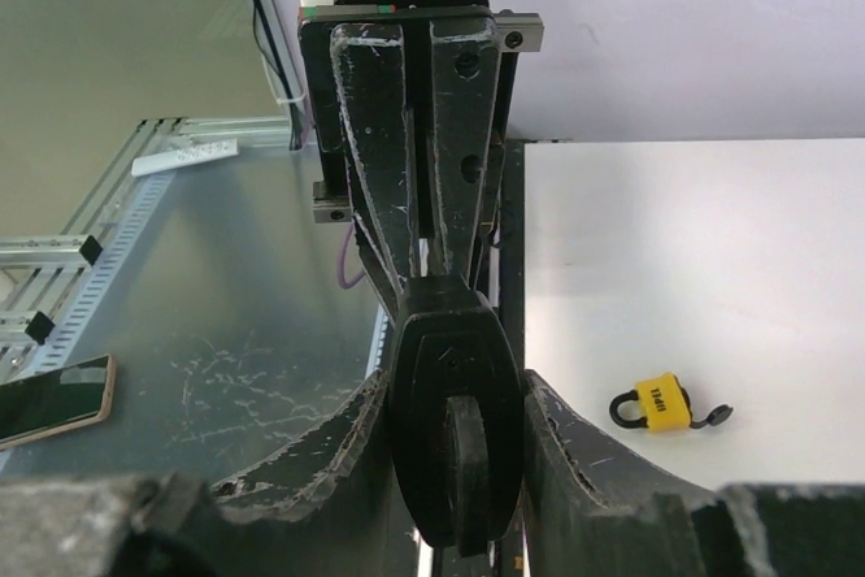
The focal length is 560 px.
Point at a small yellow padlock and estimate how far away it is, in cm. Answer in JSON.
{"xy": [661, 397], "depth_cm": 48.5}
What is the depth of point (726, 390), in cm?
51.4
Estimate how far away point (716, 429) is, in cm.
49.1
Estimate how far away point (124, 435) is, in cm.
53.2
